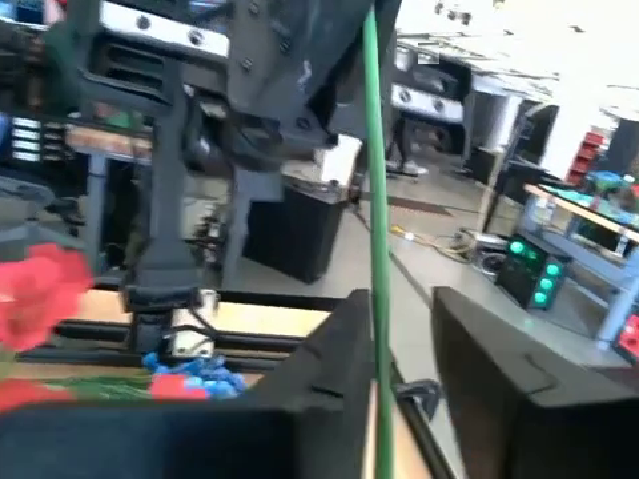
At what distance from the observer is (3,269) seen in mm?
188

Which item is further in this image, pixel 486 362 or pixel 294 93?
pixel 294 93

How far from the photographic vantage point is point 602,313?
3215 mm

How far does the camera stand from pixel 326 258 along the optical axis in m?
2.975

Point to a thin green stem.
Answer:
(380, 240)

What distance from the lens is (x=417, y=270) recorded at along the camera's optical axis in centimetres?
356.7

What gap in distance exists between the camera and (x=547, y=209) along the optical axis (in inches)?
136.17

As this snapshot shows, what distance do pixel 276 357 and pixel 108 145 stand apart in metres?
1.445

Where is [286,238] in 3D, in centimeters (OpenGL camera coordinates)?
(-20.6, 0.6, -286.3)

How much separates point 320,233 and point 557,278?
6.413ft

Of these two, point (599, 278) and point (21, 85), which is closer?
point (21, 85)

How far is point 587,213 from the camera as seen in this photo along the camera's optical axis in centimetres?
305.6

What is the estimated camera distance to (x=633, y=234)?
107.83 inches

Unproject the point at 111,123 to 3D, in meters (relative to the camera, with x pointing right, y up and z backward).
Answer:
(-0.855, 0.482, -1.837)

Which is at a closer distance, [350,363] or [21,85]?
[350,363]

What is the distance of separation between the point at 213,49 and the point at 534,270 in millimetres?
3588

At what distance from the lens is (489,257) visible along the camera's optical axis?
12.945ft
